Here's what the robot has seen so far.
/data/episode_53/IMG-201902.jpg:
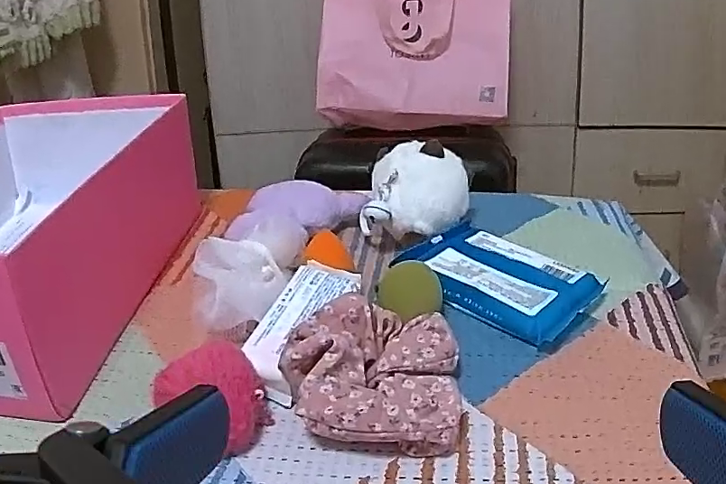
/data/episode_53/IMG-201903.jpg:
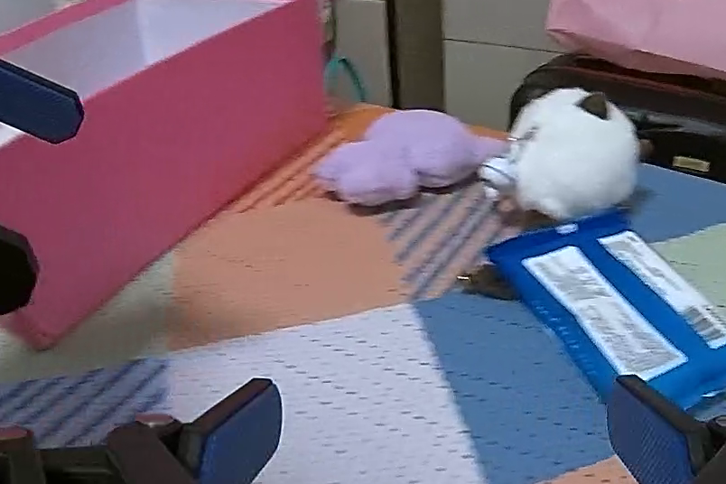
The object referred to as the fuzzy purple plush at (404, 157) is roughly 4 inches long.
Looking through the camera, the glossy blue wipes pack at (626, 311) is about 12 inches away.
